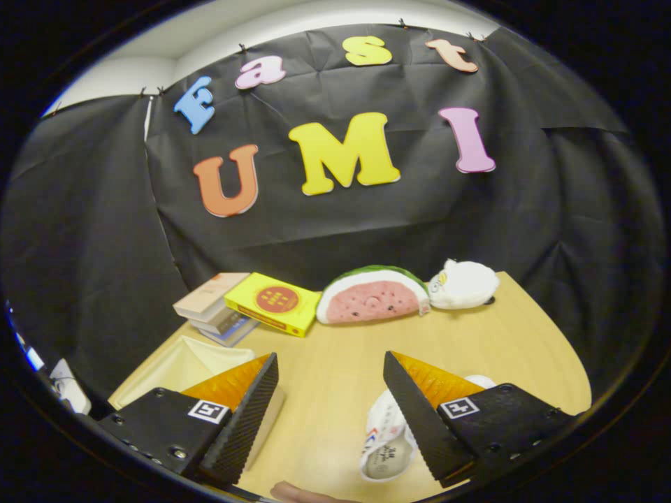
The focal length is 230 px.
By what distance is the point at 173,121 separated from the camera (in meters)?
0.749

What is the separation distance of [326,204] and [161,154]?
98.6 cm

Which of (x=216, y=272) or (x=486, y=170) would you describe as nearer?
(x=486, y=170)

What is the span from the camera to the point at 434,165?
693 millimetres

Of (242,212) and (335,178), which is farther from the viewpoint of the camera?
(242,212)

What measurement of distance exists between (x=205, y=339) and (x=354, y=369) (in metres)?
0.471

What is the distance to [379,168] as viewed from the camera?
0.733 meters

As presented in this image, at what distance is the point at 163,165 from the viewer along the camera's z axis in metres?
0.833

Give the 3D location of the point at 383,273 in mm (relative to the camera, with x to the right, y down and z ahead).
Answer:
(120, 63, 553)

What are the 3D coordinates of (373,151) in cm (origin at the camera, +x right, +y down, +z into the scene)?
(13.4, -40.5, 71.3)

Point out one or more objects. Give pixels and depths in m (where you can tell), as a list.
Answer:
- white shoe [386,436]
- cream storage box [180,367]: 0.319 m
- yellow box [274,302]: 0.608 m
- wooden table [509,348]: 0.323 m
- white plush [465,283]: 0.495 m
- watermelon-slice plush [372,294]: 0.538 m

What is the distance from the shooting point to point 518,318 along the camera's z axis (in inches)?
15.68

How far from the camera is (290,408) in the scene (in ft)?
1.042

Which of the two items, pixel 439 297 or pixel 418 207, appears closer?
pixel 439 297

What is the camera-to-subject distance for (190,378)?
1.077ft

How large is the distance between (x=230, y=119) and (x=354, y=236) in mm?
805

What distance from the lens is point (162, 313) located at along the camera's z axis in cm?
81.9

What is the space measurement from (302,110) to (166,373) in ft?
3.308
